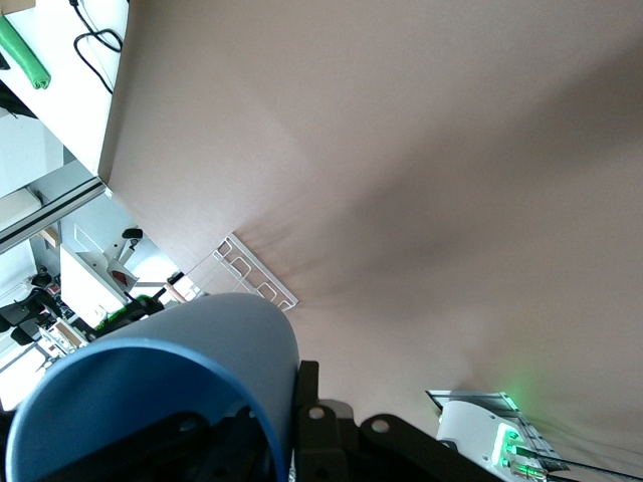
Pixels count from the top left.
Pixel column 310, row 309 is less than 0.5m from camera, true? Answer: no
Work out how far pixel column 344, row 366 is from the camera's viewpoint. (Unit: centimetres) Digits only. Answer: 99.9
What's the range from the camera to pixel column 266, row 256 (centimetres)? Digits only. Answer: 87.2
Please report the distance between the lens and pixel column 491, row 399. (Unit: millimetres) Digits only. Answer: 740
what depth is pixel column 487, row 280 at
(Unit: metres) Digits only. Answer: 0.565
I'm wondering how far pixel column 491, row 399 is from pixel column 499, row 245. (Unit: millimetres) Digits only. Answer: 382
